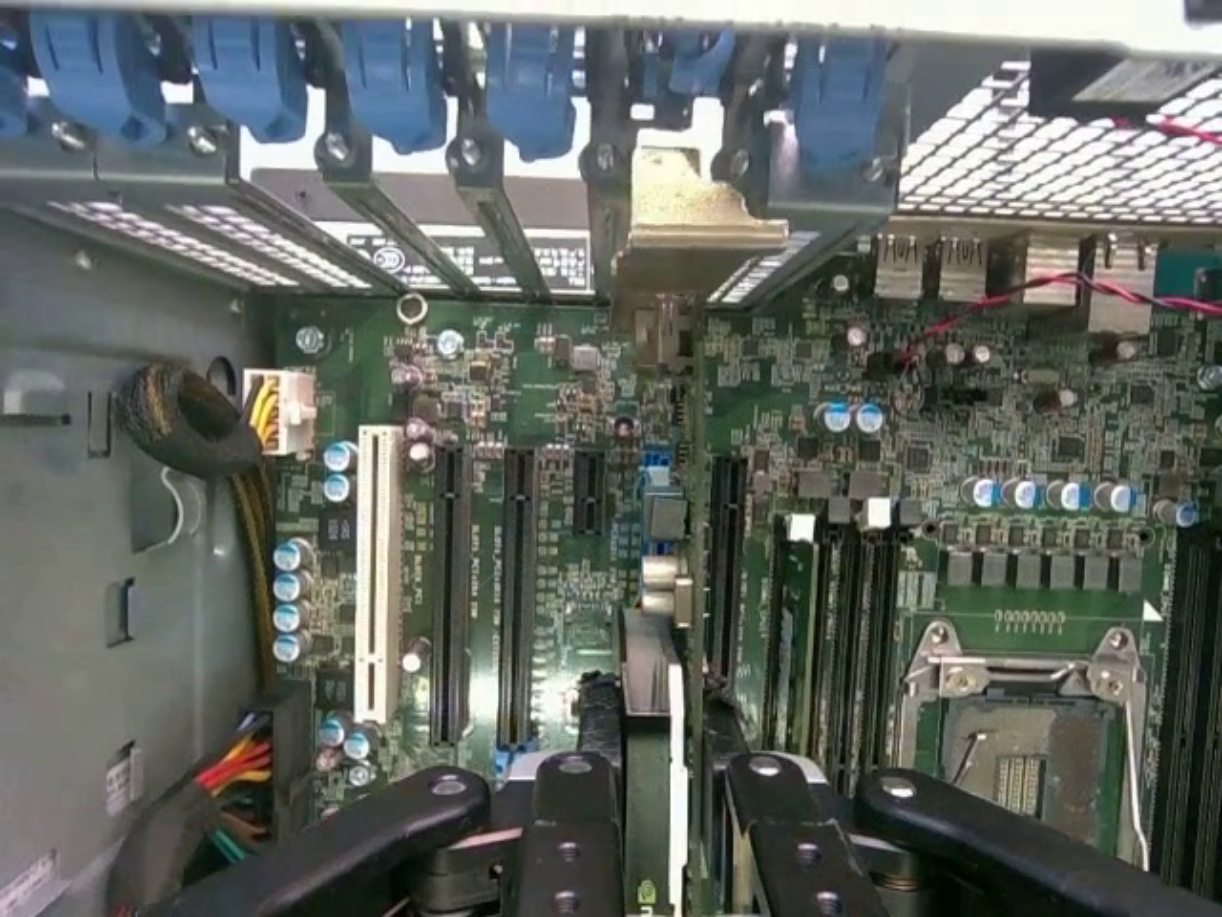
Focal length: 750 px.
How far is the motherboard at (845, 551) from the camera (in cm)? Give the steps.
Real size ≈ 27.4 cm
Endpoints: (277, 518), (1175, 571)
Size in pixels = √((1175 - 277)² + (571 - 518)²) = 900 px
Distance = focal length · real size / size in pixels = 750 · 27.4 / 900 = 22.8 cm
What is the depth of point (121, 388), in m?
0.164
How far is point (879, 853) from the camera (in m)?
0.094
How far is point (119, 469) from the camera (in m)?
0.166
